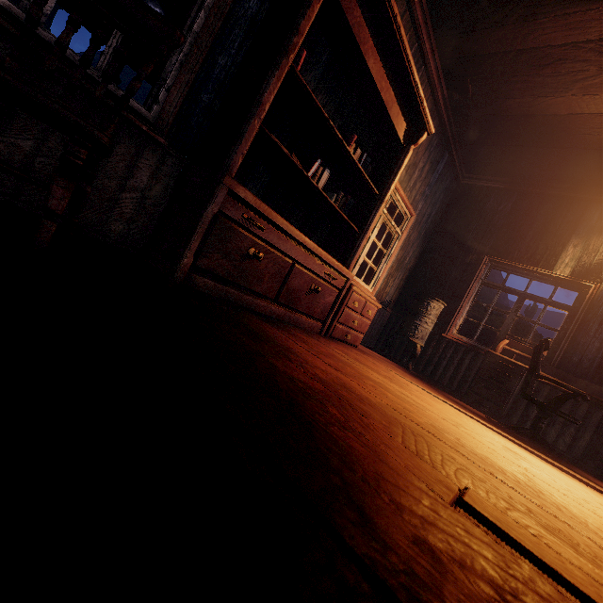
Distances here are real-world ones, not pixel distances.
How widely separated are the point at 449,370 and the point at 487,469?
4332 millimetres

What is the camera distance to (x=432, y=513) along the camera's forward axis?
27.9 inches

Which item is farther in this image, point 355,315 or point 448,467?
point 355,315

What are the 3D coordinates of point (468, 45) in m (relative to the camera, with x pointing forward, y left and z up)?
(3.68, -2.04, 3.13)

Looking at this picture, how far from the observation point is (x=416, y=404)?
210 centimetres

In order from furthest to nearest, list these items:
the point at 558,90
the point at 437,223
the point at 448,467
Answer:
the point at 437,223 → the point at 558,90 → the point at 448,467

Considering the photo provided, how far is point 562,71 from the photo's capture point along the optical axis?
3.45 metres

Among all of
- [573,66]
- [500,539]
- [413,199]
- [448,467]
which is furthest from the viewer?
[413,199]

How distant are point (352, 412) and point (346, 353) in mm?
1788

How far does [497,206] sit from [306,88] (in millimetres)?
4874

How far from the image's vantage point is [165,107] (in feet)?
6.88

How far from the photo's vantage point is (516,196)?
5.47 meters

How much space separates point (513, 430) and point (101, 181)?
470cm

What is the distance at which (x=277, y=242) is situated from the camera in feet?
8.38

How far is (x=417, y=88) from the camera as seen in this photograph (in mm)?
2963

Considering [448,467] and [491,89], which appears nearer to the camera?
[448,467]

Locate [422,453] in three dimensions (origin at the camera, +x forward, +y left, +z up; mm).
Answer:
(1103, -443, -556)

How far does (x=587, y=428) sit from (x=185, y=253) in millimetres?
5558

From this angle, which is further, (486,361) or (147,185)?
(486,361)

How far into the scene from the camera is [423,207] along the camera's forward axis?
552cm

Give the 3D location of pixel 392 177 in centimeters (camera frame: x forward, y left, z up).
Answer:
(350, -106, 144)

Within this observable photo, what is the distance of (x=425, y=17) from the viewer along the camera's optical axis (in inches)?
140

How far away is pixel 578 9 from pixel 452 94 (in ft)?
5.37
